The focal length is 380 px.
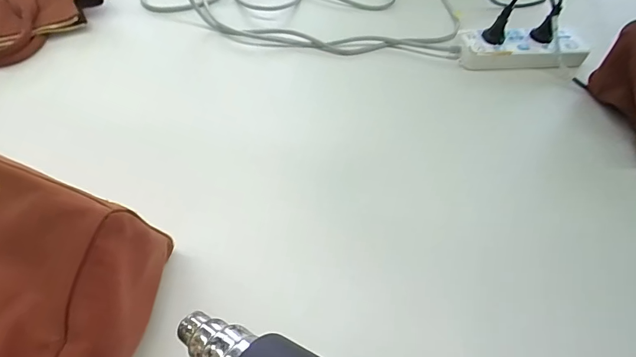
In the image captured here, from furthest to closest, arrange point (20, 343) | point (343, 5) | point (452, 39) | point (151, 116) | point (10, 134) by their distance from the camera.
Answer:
point (343, 5), point (452, 39), point (151, 116), point (10, 134), point (20, 343)

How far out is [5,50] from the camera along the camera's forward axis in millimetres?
509

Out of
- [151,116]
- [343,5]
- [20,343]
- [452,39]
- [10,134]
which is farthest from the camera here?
[343,5]

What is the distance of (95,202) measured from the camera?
0.873ft

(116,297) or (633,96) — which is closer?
(116,297)

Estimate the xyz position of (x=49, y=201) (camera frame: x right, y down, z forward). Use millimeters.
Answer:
(-193, 17, 274)

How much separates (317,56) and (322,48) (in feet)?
0.048

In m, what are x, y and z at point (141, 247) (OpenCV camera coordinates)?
(-0.134, 0.052, 0.290)

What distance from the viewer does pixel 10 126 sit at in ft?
1.475

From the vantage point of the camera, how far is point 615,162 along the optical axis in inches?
18.22

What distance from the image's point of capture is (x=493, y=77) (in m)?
0.565

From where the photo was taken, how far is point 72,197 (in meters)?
0.268

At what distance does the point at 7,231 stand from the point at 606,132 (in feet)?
2.133

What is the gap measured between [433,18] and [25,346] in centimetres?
67.0

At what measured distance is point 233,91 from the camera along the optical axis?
570 millimetres

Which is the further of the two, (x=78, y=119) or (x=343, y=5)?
(x=343, y=5)

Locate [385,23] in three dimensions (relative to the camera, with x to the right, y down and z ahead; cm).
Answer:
(11.4, -26.1, 64.4)

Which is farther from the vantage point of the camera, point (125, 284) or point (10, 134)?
point (10, 134)

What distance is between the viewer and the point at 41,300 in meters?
0.263

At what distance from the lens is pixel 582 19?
2.279 ft

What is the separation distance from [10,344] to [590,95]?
699 millimetres

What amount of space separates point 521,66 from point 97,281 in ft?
1.966

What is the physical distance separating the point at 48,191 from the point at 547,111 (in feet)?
1.914
